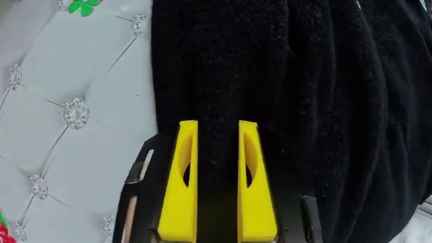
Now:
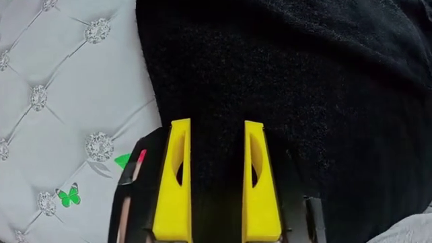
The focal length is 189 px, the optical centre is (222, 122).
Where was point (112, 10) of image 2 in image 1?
[84, 87]
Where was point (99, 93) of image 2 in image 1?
[100, 181]
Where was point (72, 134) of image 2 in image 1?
[86, 219]
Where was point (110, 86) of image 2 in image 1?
[108, 173]
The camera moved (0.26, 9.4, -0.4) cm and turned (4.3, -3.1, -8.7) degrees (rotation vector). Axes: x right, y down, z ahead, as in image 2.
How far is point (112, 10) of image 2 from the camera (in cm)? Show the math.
In image 1: (84, 87)
Lens distortion: too large to triangulate
Depth ~ 19.1 cm
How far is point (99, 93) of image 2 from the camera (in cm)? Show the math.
In image 1: (100, 181)
Lens distortion: too large to triangulate
Depth ~ 19.1 cm
